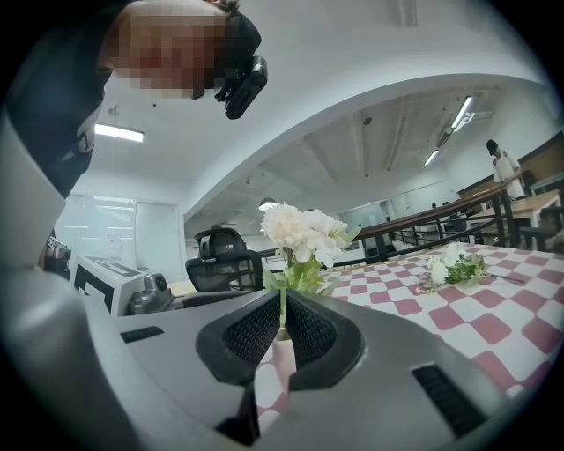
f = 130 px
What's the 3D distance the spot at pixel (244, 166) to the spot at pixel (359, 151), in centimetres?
433.0 centimetres.
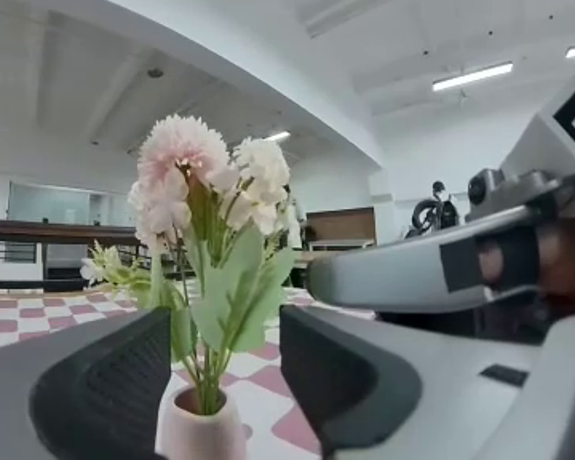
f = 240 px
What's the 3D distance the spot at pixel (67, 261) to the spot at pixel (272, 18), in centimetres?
766.3 centimetres.
